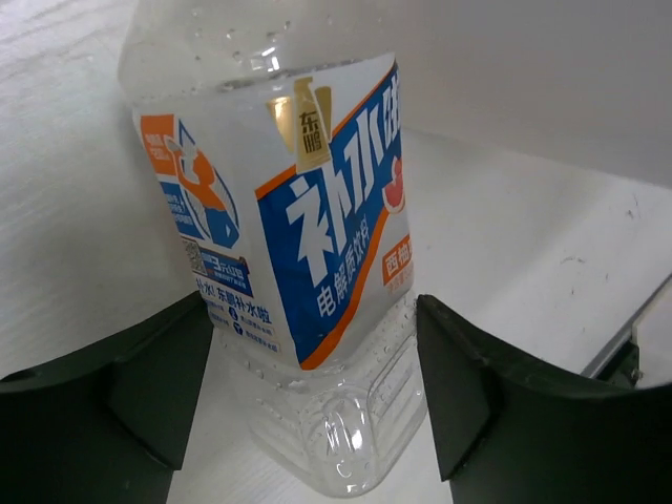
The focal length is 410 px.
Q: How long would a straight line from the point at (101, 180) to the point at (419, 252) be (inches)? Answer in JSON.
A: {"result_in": 5.9}
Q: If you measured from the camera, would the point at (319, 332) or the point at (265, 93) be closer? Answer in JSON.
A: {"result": "point at (265, 93)"}
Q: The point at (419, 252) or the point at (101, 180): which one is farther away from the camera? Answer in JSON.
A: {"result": "point at (419, 252)"}
